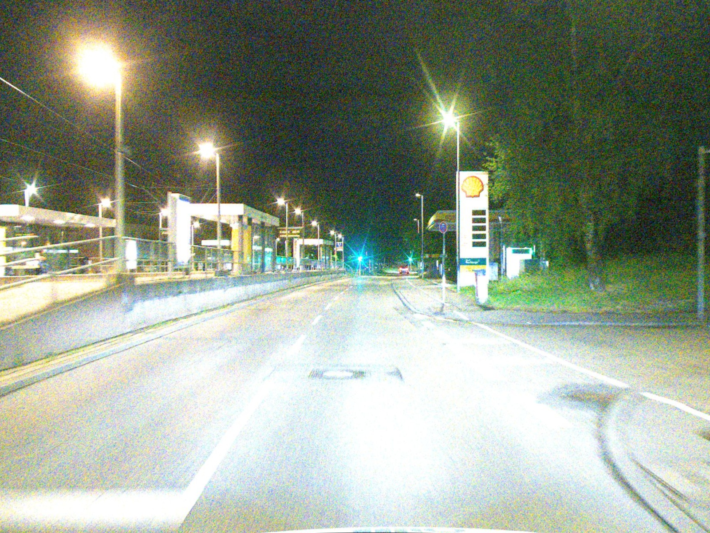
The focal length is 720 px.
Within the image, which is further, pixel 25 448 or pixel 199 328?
pixel 199 328

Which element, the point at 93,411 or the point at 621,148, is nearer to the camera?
the point at 93,411

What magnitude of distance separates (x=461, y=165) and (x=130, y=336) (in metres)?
23.5

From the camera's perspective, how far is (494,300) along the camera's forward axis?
24373 mm

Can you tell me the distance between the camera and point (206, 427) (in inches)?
257

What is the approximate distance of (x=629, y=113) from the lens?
71.6ft

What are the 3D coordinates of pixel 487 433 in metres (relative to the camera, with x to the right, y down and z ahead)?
(1.19, 1.44, 6.46)

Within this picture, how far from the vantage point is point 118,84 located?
561 inches

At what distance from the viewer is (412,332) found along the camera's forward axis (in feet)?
53.7

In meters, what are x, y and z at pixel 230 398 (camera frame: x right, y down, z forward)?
(-1.36, 1.38, 7.90)

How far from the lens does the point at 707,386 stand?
8380mm

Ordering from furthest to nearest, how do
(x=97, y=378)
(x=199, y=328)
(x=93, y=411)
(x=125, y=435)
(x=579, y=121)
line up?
(x=579, y=121), (x=199, y=328), (x=97, y=378), (x=93, y=411), (x=125, y=435)

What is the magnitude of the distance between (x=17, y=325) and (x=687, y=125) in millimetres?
23255

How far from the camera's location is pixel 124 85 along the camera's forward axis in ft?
47.3

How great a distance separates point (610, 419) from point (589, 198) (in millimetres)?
15700

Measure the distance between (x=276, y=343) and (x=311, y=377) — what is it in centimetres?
414

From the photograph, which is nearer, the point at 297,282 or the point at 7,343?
the point at 7,343

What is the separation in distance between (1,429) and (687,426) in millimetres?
6113

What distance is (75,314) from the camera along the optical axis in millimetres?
11717

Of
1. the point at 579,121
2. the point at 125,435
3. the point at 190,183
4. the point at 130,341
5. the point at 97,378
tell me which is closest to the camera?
the point at 125,435

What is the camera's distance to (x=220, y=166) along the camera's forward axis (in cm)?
2446

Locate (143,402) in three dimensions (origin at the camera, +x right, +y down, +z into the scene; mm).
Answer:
(-2255, 1383, 7708)

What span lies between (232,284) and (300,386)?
1724 centimetres
